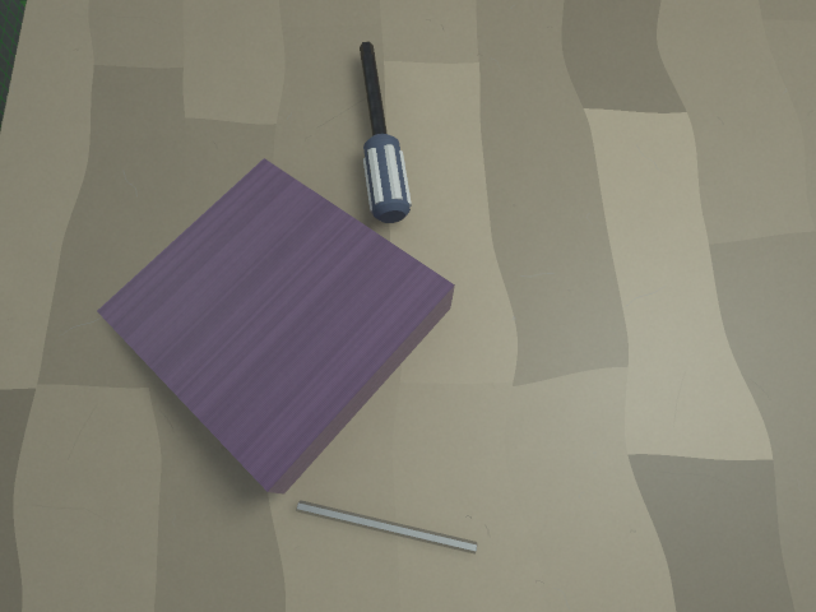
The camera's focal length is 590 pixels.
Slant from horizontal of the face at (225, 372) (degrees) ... 14°
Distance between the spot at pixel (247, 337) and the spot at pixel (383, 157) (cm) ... 11.8 centimetres
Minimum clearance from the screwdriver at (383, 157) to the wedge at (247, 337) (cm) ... 1.0 centimetres
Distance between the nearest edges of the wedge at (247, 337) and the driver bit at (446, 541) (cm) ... 0.8 centimetres
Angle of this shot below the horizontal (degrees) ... 71°
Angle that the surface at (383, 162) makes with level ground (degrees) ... 8°
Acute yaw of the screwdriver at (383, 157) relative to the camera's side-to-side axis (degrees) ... 82°
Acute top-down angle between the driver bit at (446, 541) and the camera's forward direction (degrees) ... 76°
